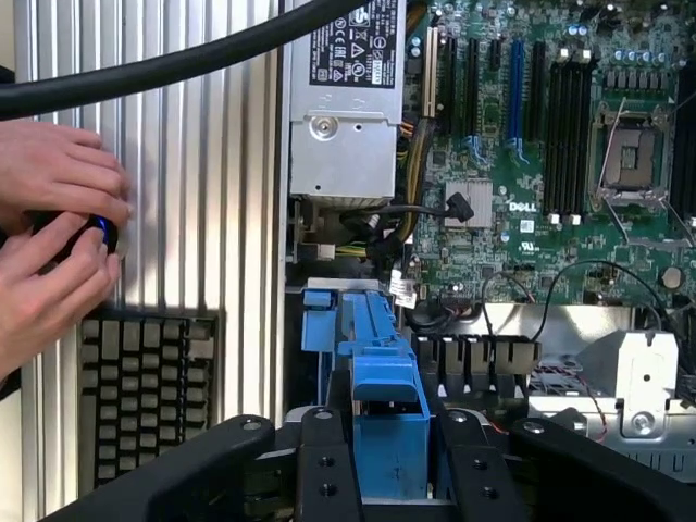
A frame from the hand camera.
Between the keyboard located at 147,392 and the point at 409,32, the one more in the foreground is the point at 409,32.
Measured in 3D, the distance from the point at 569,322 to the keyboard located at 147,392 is 418 millimetres.
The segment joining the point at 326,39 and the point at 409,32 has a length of 112 millimetres.
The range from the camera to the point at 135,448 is 402 millimetres.
